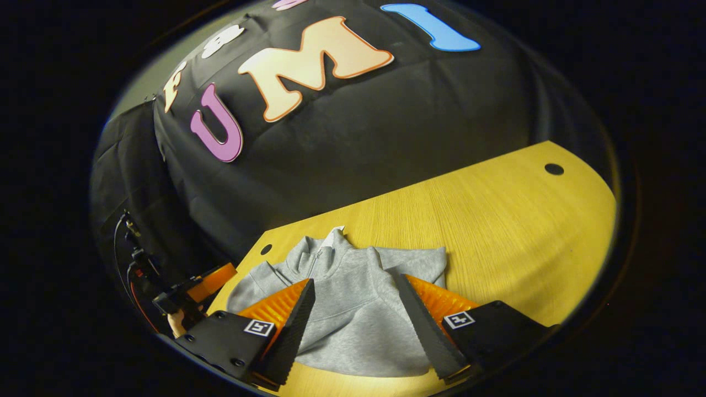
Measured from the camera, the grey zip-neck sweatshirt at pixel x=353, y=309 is 21.6cm away.
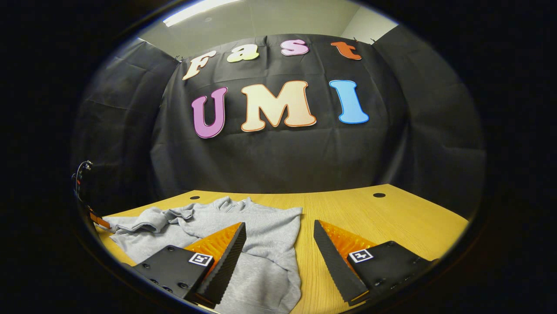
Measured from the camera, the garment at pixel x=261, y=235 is 29.0cm away.
